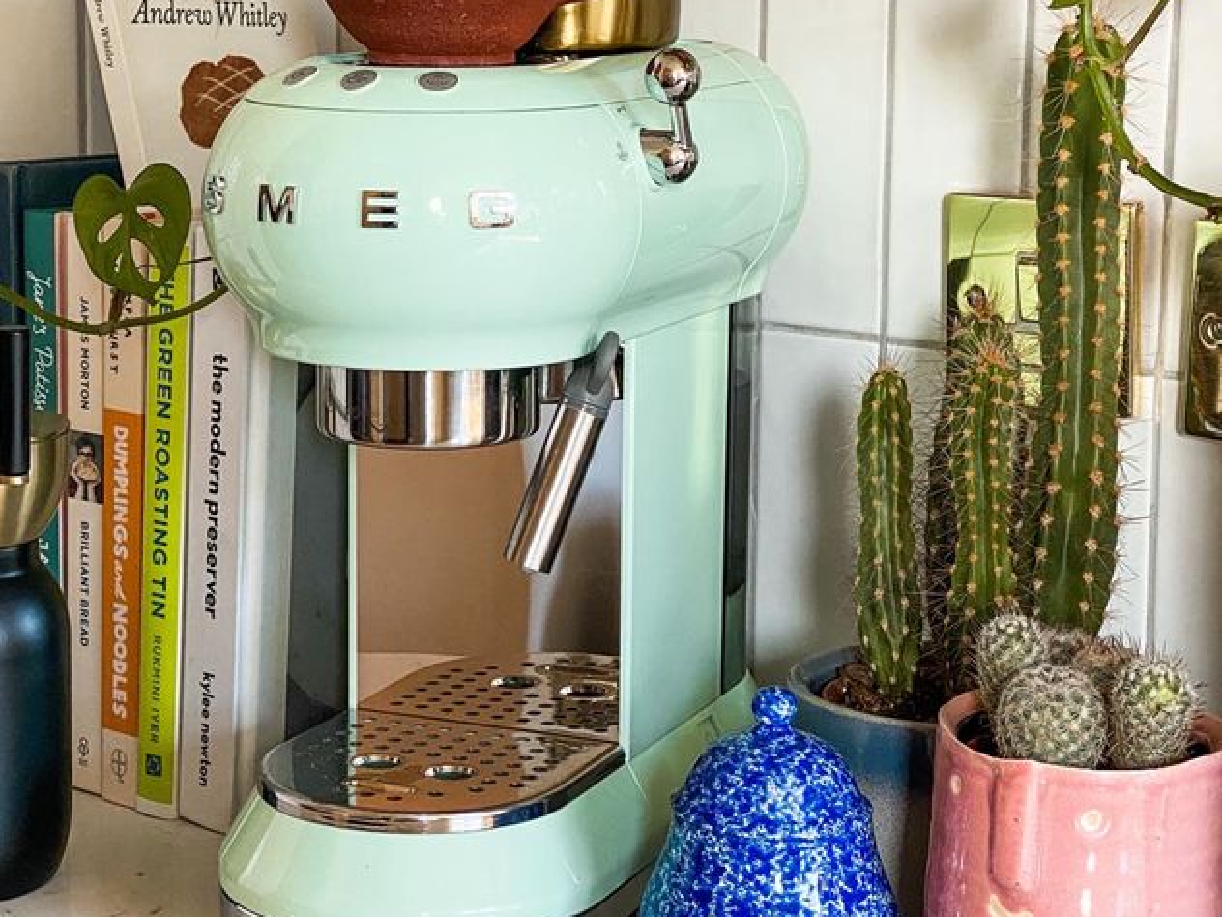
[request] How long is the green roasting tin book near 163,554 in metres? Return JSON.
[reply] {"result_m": 0.23}
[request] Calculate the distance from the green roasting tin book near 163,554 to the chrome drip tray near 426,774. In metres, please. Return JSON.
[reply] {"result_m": 0.19}
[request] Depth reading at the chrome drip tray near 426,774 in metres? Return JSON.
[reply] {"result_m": 1.30}
